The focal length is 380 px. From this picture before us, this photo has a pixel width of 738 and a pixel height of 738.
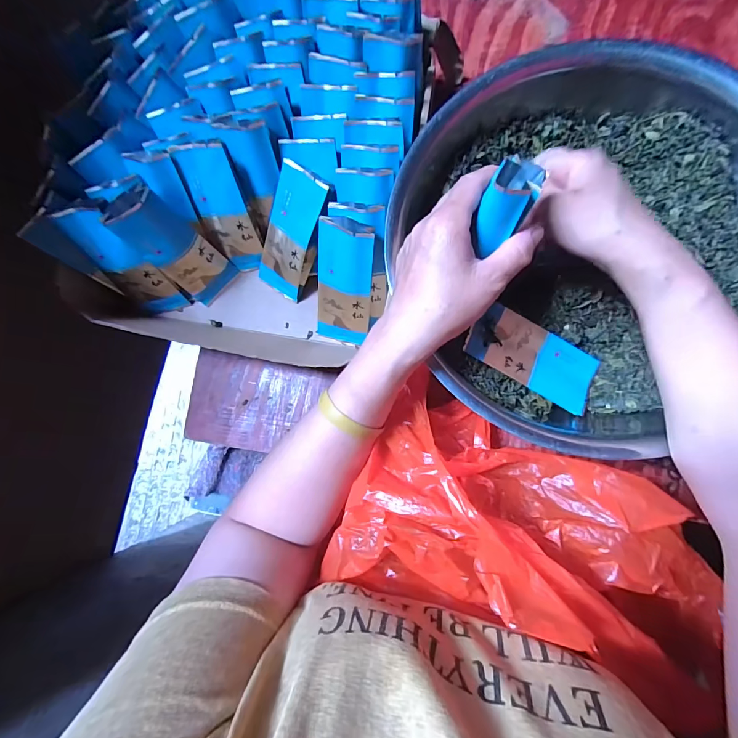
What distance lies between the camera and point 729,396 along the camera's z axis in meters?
0.230

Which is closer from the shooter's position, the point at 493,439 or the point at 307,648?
the point at 307,648

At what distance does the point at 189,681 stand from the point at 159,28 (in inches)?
20.25

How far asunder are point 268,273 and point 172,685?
347 millimetres

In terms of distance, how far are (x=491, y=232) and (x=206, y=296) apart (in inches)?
12.28

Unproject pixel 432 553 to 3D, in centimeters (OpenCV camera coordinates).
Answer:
(4.6, 13.4, 27.4)

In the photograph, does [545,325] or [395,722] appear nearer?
[395,722]

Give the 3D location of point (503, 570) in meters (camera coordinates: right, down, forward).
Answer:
(0.085, 0.127, 0.237)

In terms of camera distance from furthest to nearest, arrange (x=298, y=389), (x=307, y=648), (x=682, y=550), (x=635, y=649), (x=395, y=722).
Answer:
(x=298, y=389)
(x=682, y=550)
(x=635, y=649)
(x=307, y=648)
(x=395, y=722)

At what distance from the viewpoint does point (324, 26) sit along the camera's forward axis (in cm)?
33.1

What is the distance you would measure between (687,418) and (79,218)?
49.7cm

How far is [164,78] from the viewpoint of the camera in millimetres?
350

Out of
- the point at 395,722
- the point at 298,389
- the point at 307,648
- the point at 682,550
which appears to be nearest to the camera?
the point at 395,722

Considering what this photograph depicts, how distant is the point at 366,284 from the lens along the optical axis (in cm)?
34.4

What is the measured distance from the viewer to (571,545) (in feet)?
0.960

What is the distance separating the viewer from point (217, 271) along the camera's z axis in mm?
401

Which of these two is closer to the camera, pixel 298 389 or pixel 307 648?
pixel 307 648

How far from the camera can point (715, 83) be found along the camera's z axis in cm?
30.1

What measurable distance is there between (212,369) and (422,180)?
288 millimetres

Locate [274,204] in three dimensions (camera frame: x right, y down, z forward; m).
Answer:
(-0.094, -0.162, 0.372)

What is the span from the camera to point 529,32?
0.431 m

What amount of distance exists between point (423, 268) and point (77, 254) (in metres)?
0.343

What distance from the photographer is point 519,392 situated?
332 mm
